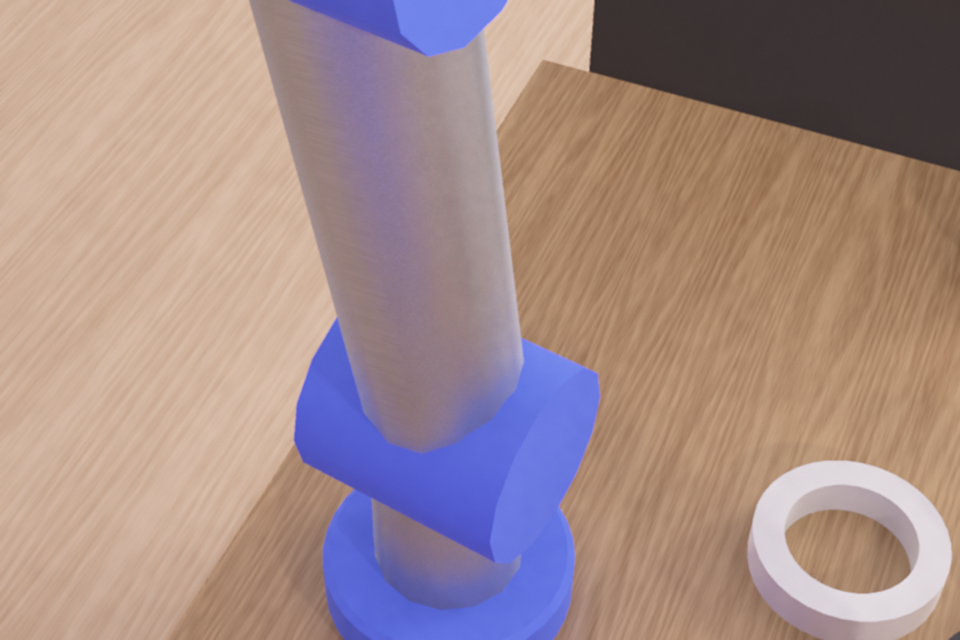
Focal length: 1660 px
Q: Tell which is farther away: the spot at (885,376) or the spot at (94,325).
a: the spot at (94,325)
b: the spot at (885,376)
A: a: the spot at (94,325)
Q: Who's farther from the camera here, the spot at (465,362) or the spot at (495,56)?
a: the spot at (495,56)
b: the spot at (465,362)
A: a: the spot at (495,56)
Q: depth of the spot at (501,137)
a: 27 cm
b: 73 cm
c: 44 cm
d: 121 cm
A: d: 121 cm
